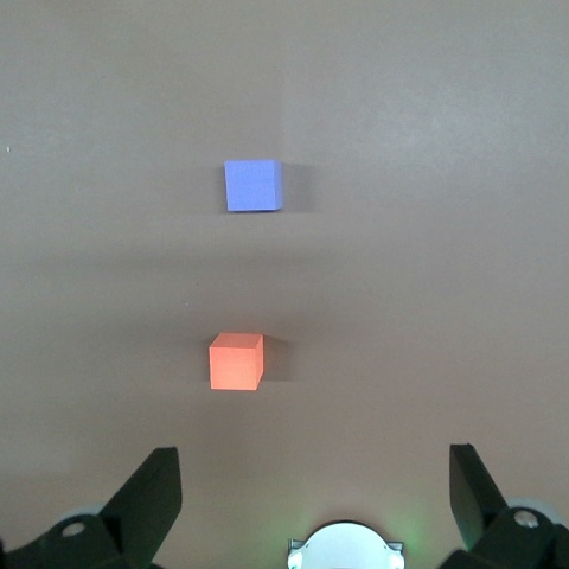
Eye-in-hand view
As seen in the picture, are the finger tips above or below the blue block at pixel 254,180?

Below

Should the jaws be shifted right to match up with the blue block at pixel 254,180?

No

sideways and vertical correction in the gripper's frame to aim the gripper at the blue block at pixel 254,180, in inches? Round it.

4 in left, 6 in up

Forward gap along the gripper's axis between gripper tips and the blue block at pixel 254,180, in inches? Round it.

16 in

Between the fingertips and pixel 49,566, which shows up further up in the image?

The fingertips

